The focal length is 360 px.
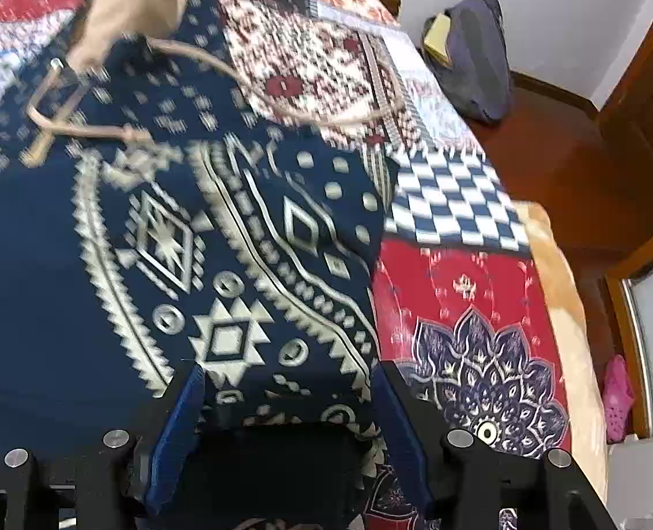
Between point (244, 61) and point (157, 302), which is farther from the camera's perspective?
point (244, 61)

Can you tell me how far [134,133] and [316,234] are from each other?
121mm

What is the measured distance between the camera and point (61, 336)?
0.124 metres

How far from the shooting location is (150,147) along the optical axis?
0.166m

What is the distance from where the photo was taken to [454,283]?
0.168 m

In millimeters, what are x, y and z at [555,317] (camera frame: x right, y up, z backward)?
(140, -29, -180)

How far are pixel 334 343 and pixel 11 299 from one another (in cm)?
15.9

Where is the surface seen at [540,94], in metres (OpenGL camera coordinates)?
(1.076, 0.837, -1.363)

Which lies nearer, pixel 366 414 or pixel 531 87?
pixel 366 414

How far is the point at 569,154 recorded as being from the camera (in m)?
1.174

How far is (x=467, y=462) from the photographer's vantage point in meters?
0.065

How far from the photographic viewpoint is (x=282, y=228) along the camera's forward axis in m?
0.149

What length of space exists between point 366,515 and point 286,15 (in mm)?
436

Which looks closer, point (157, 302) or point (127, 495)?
point (127, 495)

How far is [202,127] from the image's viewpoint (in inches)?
7.72

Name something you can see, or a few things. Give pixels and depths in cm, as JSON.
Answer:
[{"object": "patchwork bedspread", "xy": [463, 316], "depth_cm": 15.8}, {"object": "dark bag", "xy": [474, 51], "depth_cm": 97.1}]

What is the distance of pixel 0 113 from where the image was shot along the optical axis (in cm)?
18.9

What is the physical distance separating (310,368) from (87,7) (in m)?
0.443
